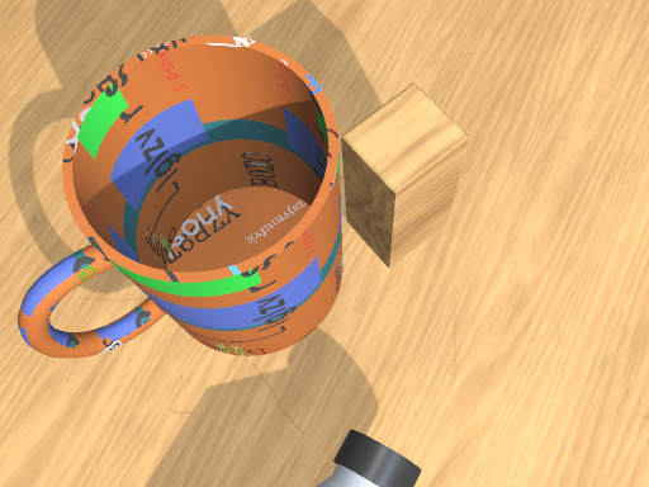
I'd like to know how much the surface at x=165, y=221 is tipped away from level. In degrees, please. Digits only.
89
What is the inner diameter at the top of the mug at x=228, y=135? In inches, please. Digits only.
3.2
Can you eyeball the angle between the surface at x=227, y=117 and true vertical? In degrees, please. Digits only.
1
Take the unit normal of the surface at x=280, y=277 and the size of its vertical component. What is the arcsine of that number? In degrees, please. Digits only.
1
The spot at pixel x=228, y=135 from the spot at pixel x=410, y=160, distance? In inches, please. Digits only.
3.2
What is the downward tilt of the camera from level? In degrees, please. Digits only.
69
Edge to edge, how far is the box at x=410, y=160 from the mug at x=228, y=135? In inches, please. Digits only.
0.2
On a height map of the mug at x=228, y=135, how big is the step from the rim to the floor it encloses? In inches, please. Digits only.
4.1
